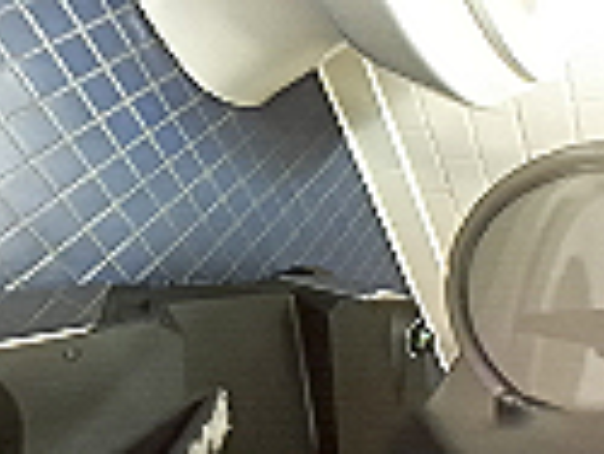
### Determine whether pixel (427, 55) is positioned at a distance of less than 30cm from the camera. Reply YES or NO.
NO

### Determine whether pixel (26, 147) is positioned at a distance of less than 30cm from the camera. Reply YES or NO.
NO

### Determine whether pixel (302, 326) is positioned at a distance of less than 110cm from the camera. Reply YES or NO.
YES

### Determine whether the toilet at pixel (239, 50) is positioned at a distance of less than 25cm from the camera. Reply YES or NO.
NO

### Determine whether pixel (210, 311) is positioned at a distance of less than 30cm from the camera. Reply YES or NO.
NO

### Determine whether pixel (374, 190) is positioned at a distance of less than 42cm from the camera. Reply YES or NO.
NO

